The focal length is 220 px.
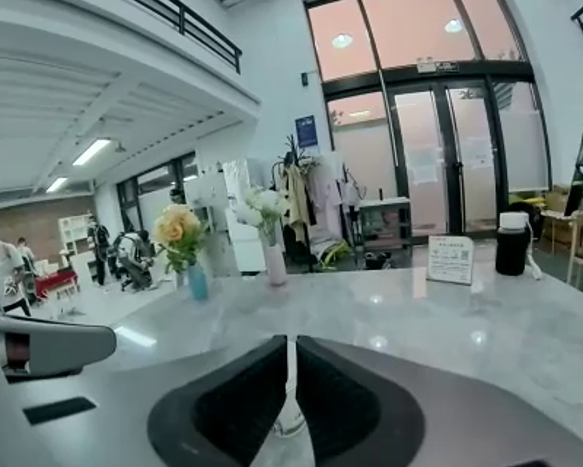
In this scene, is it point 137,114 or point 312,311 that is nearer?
point 312,311

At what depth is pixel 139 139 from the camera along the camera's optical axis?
3453 millimetres

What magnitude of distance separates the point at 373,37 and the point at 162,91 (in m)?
3.24

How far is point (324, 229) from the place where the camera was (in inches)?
121.22

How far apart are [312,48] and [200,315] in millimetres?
3872

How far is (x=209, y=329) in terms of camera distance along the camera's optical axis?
46.9cm

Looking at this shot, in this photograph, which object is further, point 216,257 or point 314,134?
point 216,257

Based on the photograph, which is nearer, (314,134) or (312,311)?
(312,311)

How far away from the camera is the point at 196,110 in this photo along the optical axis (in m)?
3.02

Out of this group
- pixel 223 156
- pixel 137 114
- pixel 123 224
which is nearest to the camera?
pixel 137 114

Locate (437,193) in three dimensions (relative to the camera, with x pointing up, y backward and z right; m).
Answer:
(0.587, -2.871, 2.161)

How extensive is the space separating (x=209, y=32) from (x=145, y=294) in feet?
14.47

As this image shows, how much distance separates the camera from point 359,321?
1.374 feet

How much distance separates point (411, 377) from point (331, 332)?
0.17 m

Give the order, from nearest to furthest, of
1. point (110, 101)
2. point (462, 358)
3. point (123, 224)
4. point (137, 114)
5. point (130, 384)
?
1. point (462, 358)
2. point (130, 384)
3. point (110, 101)
4. point (137, 114)
5. point (123, 224)

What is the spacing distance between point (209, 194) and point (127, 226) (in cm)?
338.3

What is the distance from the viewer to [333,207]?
9.783 ft

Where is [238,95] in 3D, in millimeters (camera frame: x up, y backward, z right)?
(1913, -2711, -741)

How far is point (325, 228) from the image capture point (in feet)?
10.04

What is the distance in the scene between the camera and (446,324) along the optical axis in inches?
13.44

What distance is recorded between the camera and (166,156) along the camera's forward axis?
4.06 meters

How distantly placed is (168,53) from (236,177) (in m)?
1.81

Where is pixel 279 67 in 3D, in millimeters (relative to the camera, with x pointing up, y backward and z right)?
(2630, -2998, -199)
